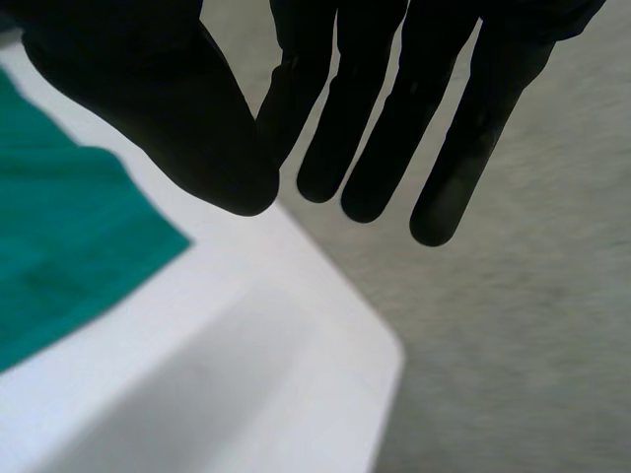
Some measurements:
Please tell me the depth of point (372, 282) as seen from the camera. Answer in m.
0.742 m.
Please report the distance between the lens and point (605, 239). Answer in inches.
22.2 in.
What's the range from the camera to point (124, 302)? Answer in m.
0.408 m.
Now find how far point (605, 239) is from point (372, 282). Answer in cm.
37.3 cm.
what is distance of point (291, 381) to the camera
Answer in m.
0.484 m.
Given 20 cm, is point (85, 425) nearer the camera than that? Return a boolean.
False
